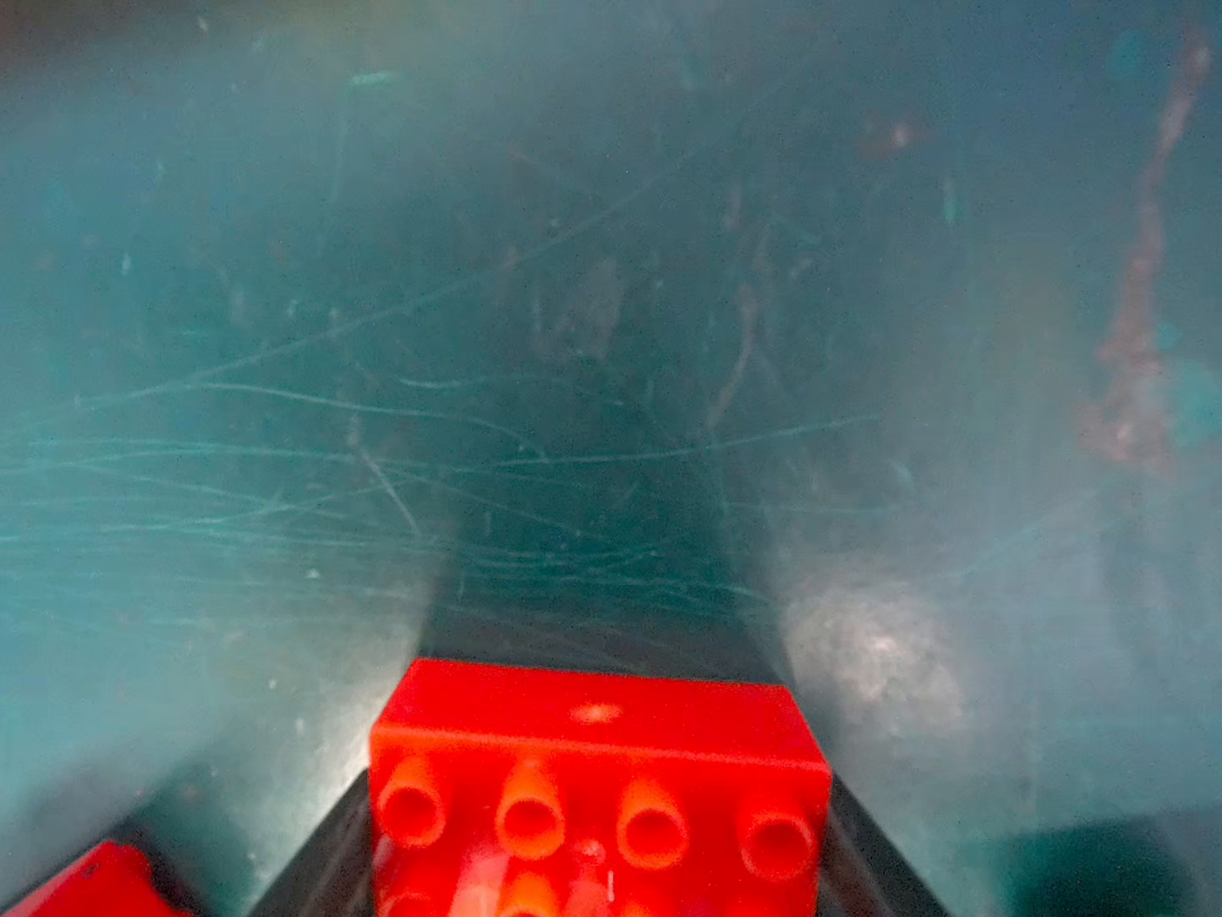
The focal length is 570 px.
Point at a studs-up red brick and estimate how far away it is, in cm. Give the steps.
Location: (598, 812)
Endpoints: (371, 800), (820, 842)
Size in the image = sqrt((820 - 371)^2 + (842 - 800)^2) = 451 px
Real size: about 5.9 cm
Depth = focal length * real size / size in the image = 570 * 5.9 / 451 = 7.5 cm
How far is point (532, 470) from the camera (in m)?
0.093
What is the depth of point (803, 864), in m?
0.074
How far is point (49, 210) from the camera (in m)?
0.092
